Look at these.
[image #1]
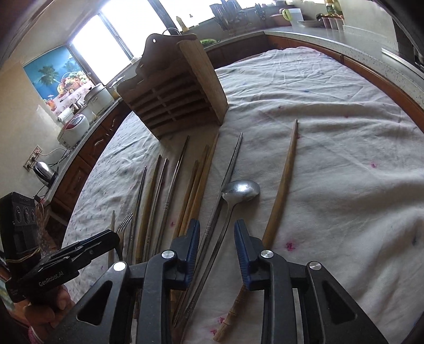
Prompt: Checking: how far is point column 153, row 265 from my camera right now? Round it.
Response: 3 inches.

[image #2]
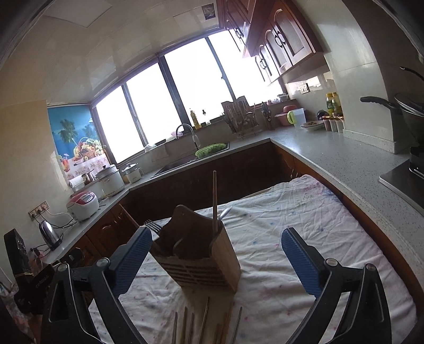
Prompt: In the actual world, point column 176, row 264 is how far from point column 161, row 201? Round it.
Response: 49 inches.

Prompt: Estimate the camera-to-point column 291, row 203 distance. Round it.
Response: 17 inches.

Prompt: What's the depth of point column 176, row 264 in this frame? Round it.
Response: 10 inches.

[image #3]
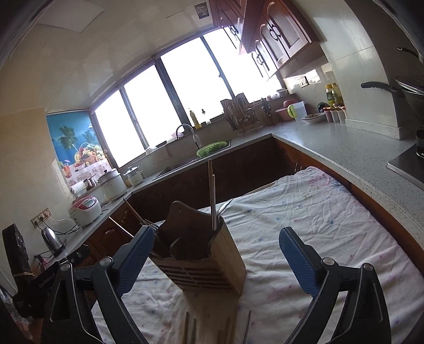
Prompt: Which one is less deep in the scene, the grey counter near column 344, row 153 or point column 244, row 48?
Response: The grey counter near column 344, row 153.

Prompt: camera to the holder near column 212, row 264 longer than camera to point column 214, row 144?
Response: Nope.

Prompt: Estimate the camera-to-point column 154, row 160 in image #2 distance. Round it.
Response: 71 inches.

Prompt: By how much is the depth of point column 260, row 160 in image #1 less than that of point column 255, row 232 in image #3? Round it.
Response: 8 inches.

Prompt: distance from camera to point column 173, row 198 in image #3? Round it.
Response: 54 inches.

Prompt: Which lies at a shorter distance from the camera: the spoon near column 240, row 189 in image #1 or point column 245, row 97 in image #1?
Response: The spoon near column 240, row 189 in image #1.

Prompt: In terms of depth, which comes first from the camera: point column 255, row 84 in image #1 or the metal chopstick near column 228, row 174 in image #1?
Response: The metal chopstick near column 228, row 174 in image #1.

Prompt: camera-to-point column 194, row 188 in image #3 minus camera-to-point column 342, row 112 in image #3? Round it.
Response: 29 inches.

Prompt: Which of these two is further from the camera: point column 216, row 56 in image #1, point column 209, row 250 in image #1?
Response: Point column 216, row 56 in image #1.

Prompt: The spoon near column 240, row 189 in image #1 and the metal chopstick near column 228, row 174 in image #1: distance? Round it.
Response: 1 inch.

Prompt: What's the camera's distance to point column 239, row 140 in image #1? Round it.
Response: 7 inches.

